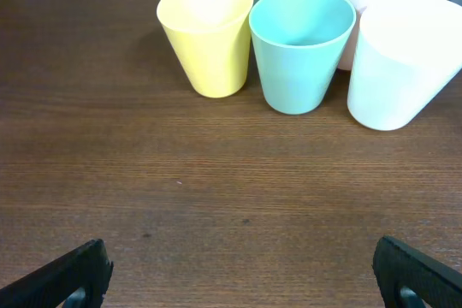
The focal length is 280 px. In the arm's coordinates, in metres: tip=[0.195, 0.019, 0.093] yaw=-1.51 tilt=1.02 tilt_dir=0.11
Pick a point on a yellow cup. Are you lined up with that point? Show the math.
Yellow cup: at (218, 78)
Going straight down, the gripper lands at: (255, 291)
Error right in the image ≈ -0.030 m
Error up in the image ≈ 0.171 m
Image right, in the arm's axes = (cos(yaw), sin(yaw)) = (cos(-1.51), sin(-1.51)) = (0.061, -0.998)
Image up, in the arm's axes = (-sin(yaw), cos(yaw)) = (0.998, 0.061)
Move = error right × image right + error up × image up = -0.030 × (0.061, -0.998) + 0.171 × (0.998, 0.061) = (0.169, 0.040) m
New position = tip + move = (0.195, 0.019) + (0.169, 0.040) = (0.364, 0.059) m
Distance to move = √(0.169² + 0.040²) = 0.174 m
Lined up (within 0.02 m)? 0.174 ≥ 0.02, so no
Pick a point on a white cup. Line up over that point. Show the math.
White cup: at (421, 37)
Going straight down, the gripper lands at: (255, 291)
Error right in the image ≈ 0.123 m
Error up in the image ≈ 0.153 m
Image right, in the arm's axes = (cos(yaw), sin(yaw)) = (cos(-1.51), sin(-1.51)) = (0.061, -0.998)
Image up, in the arm's axes = (-sin(yaw), cos(yaw)) = (0.998, 0.061)
Move = error right × image right + error up × image up = 0.123 × (0.061, -0.998) + 0.153 × (0.998, 0.061) = (0.160, -0.113) m
New position = tip + move = (0.195, 0.019) + (0.160, -0.113) = (0.355, -0.094) m
Distance to move = √(0.160² + (-0.113)²) = 0.196 m
Lined up to begin with (within 0.02 m)? 0.196 ≥ 0.02, so no
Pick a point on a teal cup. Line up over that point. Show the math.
Teal cup: at (301, 28)
Going straight down, the gripper lands at: (255, 291)
Error right in the image ≈ 0.046 m
Error up in the image ≈ 0.205 m
Image right, in the arm's axes = (cos(yaw), sin(yaw)) = (cos(-1.51), sin(-1.51)) = (0.061, -0.998)
Image up, in the arm's axes = (-sin(yaw), cos(yaw)) = (0.998, 0.061)
Move = error right × image right + error up × image up = 0.046 × (0.061, -0.998) + 0.205 × (0.998, 0.061) = (0.207, -0.033) m
New position = tip + move = (0.195, 0.019) + (0.207, -0.033) = (0.402, -0.014) m
Distance to move = √(0.207² + (-0.033)²) = 0.210 m
Lined up to begin with (within 0.02 m)? 0.210 ≥ 0.02, so no
